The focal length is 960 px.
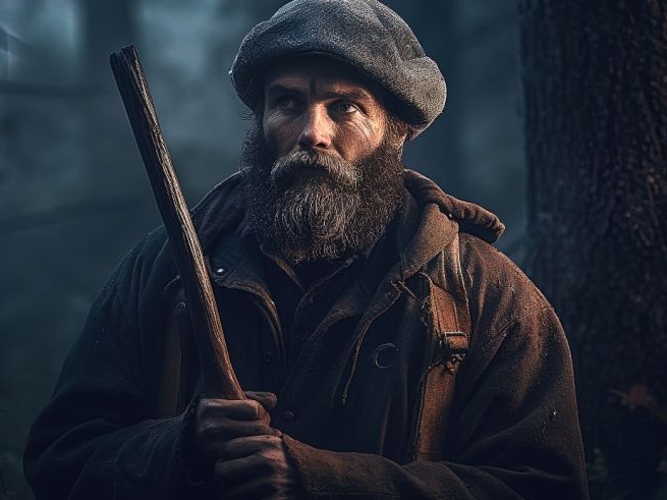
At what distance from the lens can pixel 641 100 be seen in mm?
4331

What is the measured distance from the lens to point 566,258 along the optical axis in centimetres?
466

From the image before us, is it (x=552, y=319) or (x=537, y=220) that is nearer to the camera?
(x=552, y=319)

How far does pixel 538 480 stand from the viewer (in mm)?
3208

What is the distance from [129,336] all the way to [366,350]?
910 mm

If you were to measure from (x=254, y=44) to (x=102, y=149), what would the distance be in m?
11.9

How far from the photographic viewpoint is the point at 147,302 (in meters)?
3.59

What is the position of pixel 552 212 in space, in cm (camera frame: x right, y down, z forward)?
(108, -19, 476)

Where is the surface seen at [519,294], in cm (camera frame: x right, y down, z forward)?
(68, 16, 352)

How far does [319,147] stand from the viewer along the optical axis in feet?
11.6

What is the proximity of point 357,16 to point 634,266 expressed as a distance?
1781mm

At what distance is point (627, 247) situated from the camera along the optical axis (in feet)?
14.4

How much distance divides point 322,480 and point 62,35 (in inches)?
893

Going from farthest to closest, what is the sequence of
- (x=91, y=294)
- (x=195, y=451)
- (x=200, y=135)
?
(x=200, y=135) → (x=91, y=294) → (x=195, y=451)

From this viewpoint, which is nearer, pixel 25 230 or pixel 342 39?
pixel 342 39

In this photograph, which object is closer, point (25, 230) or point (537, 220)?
point (537, 220)

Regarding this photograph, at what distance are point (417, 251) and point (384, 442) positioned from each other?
683 mm

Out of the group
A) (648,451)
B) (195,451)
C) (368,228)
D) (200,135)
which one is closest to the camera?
(195,451)

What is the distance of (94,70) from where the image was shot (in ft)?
50.3

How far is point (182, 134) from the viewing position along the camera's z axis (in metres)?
24.5

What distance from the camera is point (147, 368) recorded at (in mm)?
3622

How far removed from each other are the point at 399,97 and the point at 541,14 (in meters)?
1.43

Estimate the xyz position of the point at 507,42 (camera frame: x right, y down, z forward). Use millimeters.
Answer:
(2930, -3495, 16186)
